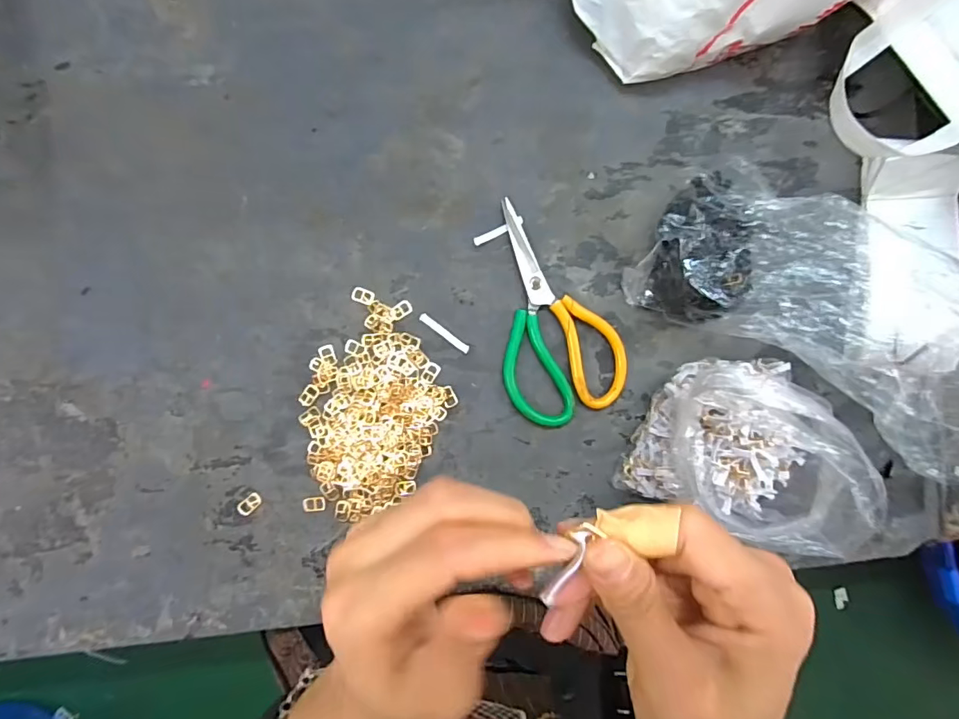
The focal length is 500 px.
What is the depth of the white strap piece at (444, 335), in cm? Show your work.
Endpoints: (420, 315), (468, 352)
Physical span ~ 5.3 cm
Span in the image = sqrt((468 - 420)**2 + (352 - 315)**2) = 61 px
Depth = focal length * physical span / span in the image = 500 * 5.3 / 61 = 43.4 cm
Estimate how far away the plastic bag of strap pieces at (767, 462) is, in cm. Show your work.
Endpoints: (650, 405), (887, 514)
Physical span ~ 20.7 cm
Span in the image = sqrt((887 - 650)**2 + (514 - 405)**2) = 261 px
Depth = focal length * physical span / span in the image = 500 * 20.7 / 261 = 39.7 cm
